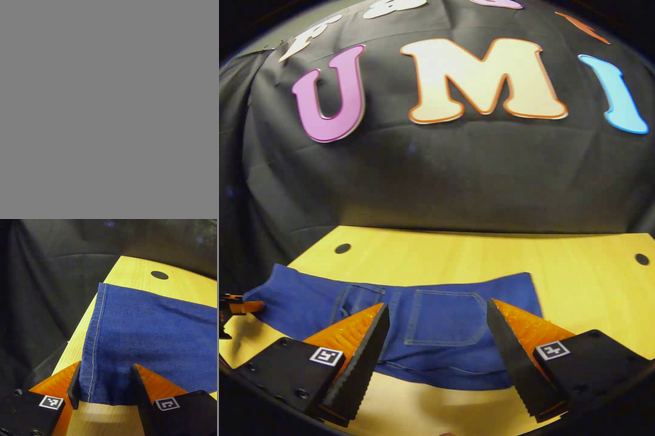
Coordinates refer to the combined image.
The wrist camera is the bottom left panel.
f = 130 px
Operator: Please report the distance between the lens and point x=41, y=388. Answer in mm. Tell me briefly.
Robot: Looking through the camera, point x=41, y=388 is about 77 millimeters away.
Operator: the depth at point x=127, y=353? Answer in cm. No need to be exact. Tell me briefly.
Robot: From the lens, point x=127, y=353 is about 14 centimeters away.
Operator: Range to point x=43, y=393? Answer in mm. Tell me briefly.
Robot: From the viewpoint of this photo, point x=43, y=393 is 73 millimeters away.
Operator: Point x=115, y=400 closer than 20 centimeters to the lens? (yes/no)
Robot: Yes
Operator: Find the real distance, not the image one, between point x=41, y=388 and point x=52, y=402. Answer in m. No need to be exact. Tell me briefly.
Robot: The actual distance between point x=41, y=388 and point x=52, y=402 is close to 0.02 meters.
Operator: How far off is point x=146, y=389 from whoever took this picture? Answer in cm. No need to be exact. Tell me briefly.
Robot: In camera coordinates, point x=146, y=389 has a depth of 8 centimeters.
